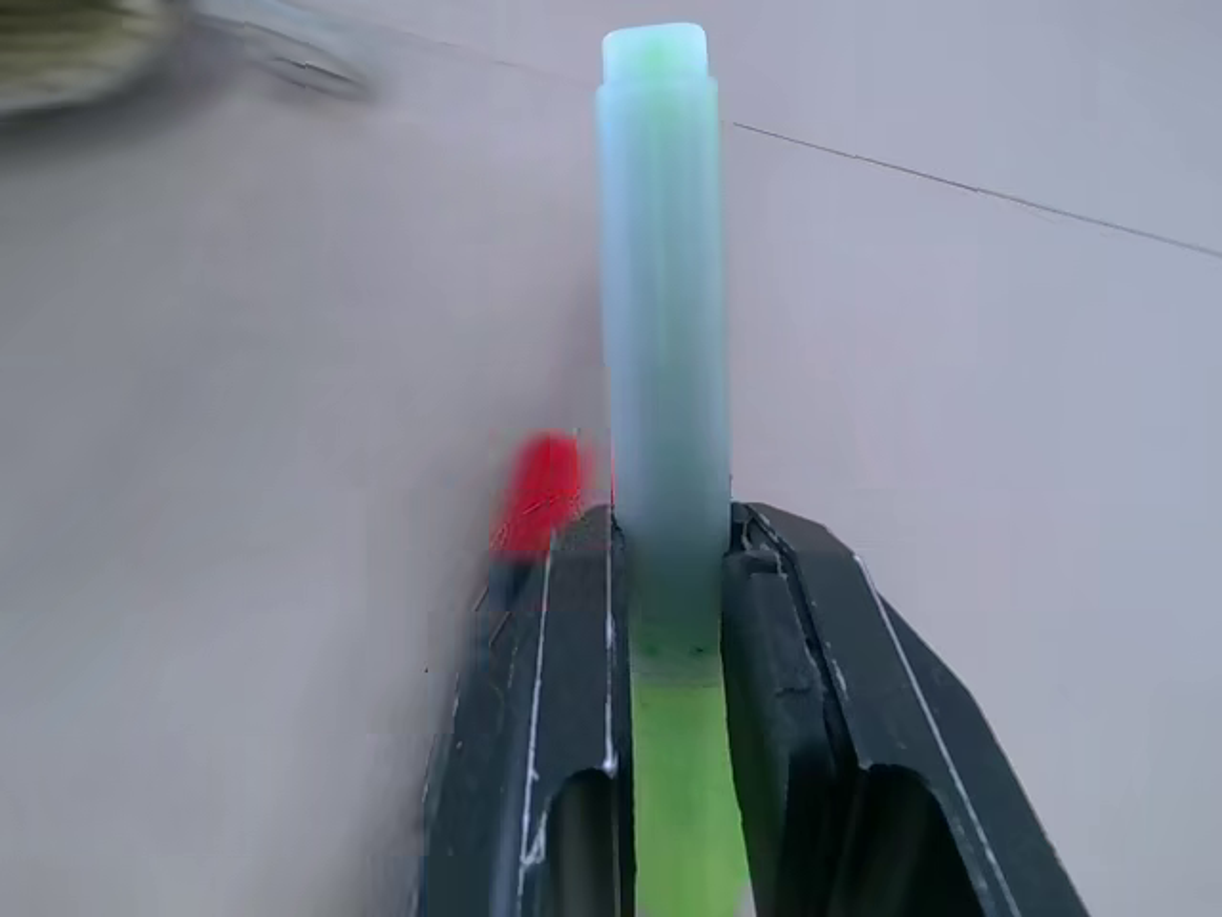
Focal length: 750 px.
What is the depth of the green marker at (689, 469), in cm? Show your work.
Actual size ≈ 1.3 cm
Endpoints: (615, 473), (730, 468)
Size in pixels = √((730 − 615)² + (473 − 468)²) = 115 px
Distance from the camera = focal length × actual size / size in pixels = 750 × 1.3 / 115 = 8.5 cm
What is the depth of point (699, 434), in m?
0.084
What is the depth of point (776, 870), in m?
0.061
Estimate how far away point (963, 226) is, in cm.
23.9
